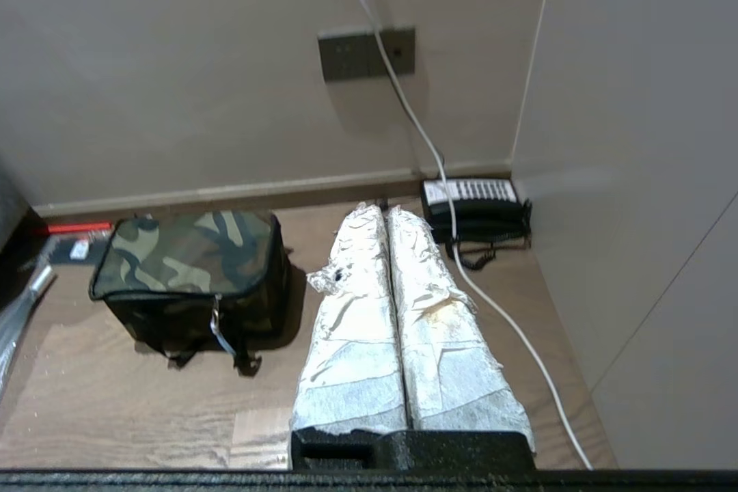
Query: If the bag @ (188, 281) slid sideways at a constant speed, which way, right or left, would get it out of the photo sooner?
(A) right (B) left
Result: B
Query: The bag @ (188, 281) would end up on which side, right or left, if the picture were turned through 180°?
(A) left (B) right
Result: B
